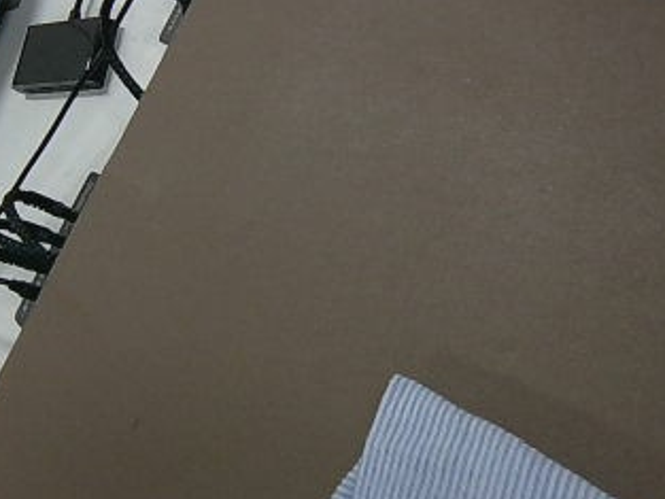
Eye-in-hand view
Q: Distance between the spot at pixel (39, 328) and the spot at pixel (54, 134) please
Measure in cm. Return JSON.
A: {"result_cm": 22}
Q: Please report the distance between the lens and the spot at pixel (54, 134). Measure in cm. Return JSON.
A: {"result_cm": 60}
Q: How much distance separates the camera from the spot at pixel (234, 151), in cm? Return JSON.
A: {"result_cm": 37}
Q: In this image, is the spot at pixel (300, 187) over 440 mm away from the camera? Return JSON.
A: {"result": false}
